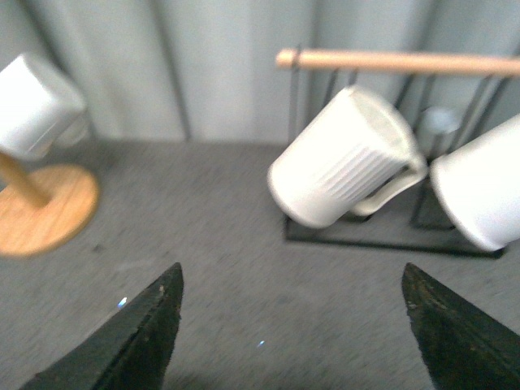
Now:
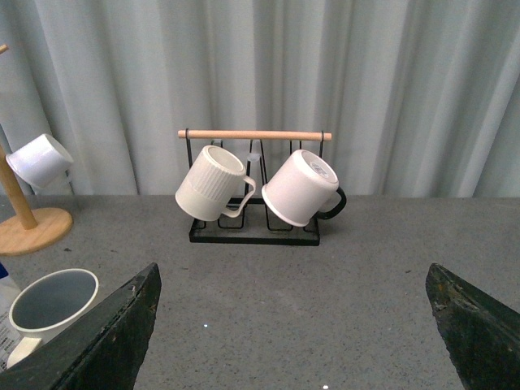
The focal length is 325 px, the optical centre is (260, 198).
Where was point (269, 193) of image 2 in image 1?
[459, 193]
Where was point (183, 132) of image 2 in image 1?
[288, 56]
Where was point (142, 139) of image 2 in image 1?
[193, 53]
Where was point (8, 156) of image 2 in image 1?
out of view
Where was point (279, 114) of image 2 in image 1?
[442, 1]
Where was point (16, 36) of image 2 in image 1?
out of view
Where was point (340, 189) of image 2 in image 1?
out of view
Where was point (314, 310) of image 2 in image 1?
out of view
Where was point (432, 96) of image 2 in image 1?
out of view
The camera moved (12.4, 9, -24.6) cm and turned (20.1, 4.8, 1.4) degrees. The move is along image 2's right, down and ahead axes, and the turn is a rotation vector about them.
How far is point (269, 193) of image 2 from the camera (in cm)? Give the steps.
In image 1: (459, 193)
Lens distortion: small
Corrected for the turn = (459, 193) rotated by (-20.1, -4.8, -1.4) degrees = (434, 304)
Parallax in x = 434 - 269 = 165 px
Pixels from centre = 434 - 260 = 174 px
Depth = (focal length * move right - pixels from centre * move ahead) / parallax = (325 * 12.4 - 174 * (-24.6)) / 165 = (4030 - (-4280.4)) / 165 = 8310.4 / 165 = 50.4 cm
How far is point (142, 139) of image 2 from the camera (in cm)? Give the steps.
In image 1: (193, 53)
Lens distortion: small
Corrected for the turn = (193, 53) rotated by (-20.1, -4.8, -1.4) degrees = (169, 176)
Parallax in y = 176 - 139 = 37 px
Pixels from centre = 176 - 198 = -22 px
Depth = (focal length * move down - pixels from centre * move ahead) / parallax = (325 * 9 - (-22) * (-24.6)) / 37 = (2925 - 541.2) / 37 = 2383.8 / 37 = 64.4 cm
